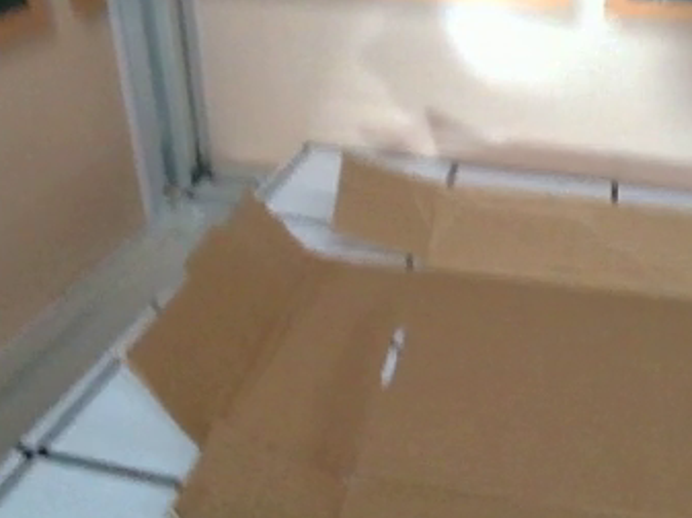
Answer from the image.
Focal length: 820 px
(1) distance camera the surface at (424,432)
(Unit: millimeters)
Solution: around 304 mm
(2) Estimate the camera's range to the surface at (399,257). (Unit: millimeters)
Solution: around 417 mm
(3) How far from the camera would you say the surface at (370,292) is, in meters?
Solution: around 0.390 m
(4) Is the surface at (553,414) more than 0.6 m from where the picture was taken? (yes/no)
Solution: no
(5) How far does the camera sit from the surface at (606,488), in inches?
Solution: around 10.9 in
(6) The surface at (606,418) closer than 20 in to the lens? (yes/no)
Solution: yes
